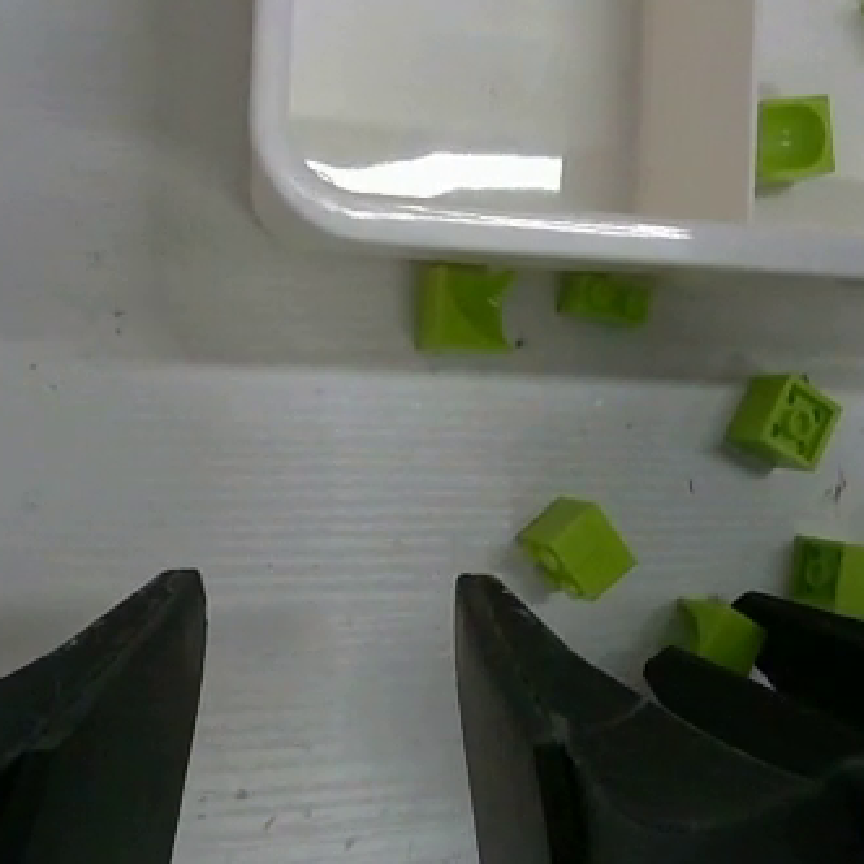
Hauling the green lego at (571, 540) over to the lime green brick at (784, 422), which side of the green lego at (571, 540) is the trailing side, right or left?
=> left
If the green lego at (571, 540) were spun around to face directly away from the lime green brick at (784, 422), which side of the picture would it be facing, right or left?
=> left
